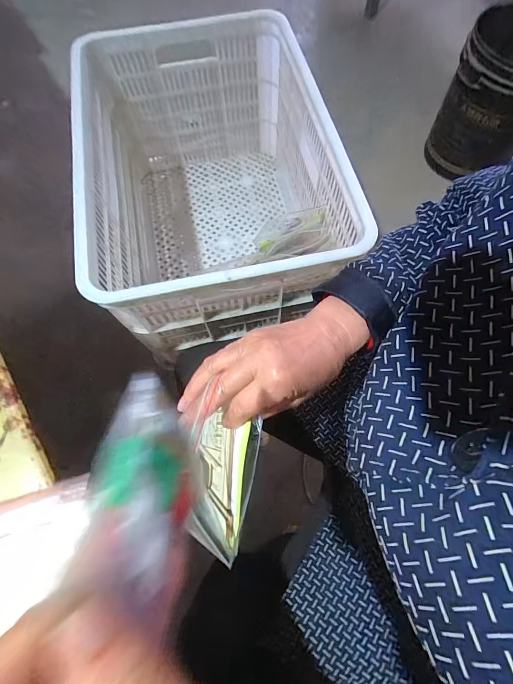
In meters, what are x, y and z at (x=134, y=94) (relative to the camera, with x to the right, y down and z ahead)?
(-0.266, -0.544, 0.746)

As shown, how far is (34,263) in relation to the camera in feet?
4.011

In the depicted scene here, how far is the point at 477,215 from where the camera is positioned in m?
0.209

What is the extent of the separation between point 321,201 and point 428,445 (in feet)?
1.890

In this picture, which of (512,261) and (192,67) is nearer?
(512,261)

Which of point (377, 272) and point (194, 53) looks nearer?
point (377, 272)

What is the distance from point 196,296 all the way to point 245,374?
262 millimetres

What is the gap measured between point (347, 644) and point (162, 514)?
0.381 metres

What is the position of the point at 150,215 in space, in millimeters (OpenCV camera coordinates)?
(-269, -324, 870)

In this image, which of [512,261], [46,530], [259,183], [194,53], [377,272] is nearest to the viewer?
[512,261]

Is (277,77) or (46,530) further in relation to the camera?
(277,77)

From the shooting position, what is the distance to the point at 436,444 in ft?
0.578

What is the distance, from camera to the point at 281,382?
0.825 ft

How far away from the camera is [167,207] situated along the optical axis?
88.2cm

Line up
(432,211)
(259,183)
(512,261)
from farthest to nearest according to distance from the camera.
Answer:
(259,183) > (432,211) > (512,261)

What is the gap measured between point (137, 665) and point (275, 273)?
16.15 inches

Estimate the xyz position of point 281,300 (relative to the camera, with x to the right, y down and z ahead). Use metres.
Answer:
(0.042, -0.070, 0.558)

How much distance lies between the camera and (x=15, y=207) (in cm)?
114.7

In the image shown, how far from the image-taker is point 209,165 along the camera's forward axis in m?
0.919

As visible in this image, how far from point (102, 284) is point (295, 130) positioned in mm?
495

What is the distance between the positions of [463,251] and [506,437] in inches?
4.87

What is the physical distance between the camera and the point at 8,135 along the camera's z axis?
4.860ft

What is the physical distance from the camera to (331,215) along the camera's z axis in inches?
23.90
